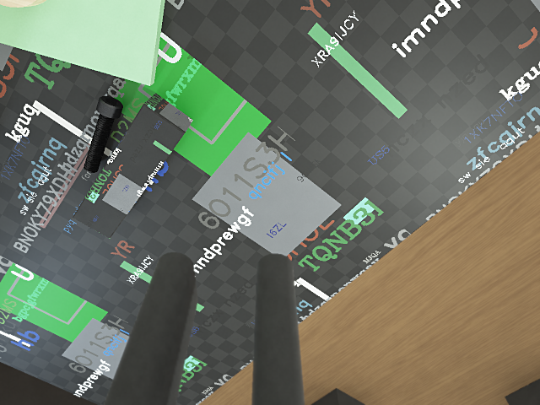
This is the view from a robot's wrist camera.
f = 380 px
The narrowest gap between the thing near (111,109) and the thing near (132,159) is 0.4cm.
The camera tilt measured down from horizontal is 60°.
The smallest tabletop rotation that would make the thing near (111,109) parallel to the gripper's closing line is 64°.
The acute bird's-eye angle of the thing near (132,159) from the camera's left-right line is 52°.
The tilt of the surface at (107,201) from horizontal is 0°.
